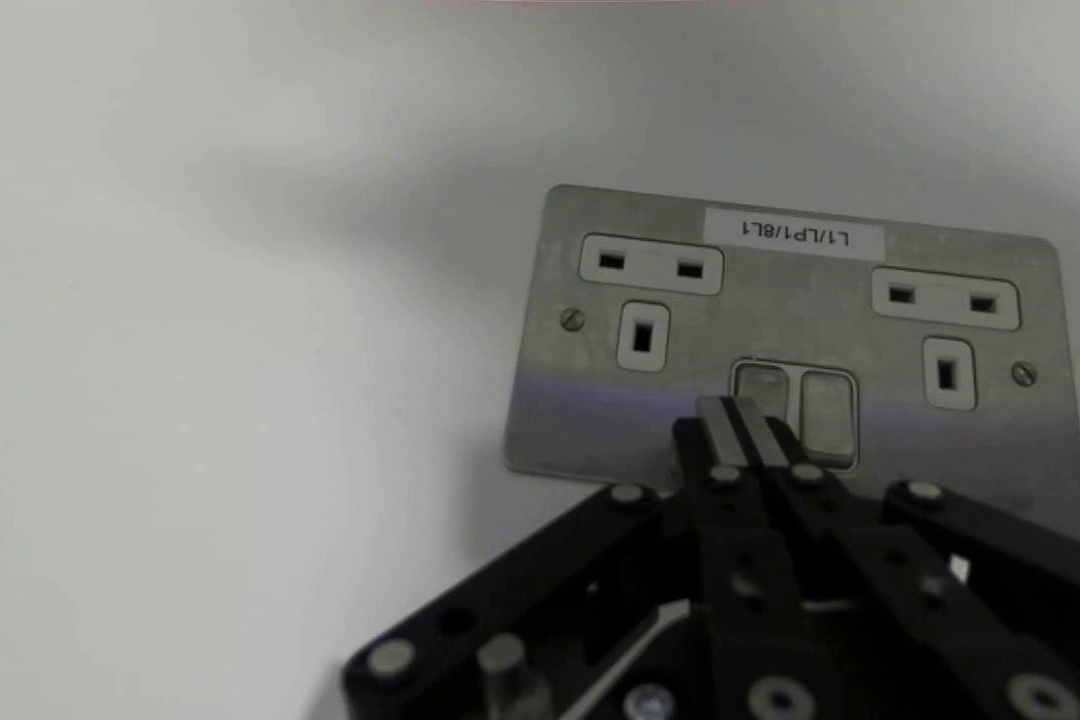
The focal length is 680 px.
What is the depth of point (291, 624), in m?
0.160
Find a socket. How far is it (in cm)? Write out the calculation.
Position in the image: (802, 320)
Edges: (523, 325), (1075, 390)
Span in the image = √((1075 − 523)² + (390 − 325)²) = 556 px
Real span ≈ 14.6 cm
Depth = focal length × real span / span in the image = 680 × 14.6 / 556 = 17.9 cm
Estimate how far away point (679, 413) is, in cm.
17.7
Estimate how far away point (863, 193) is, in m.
0.203
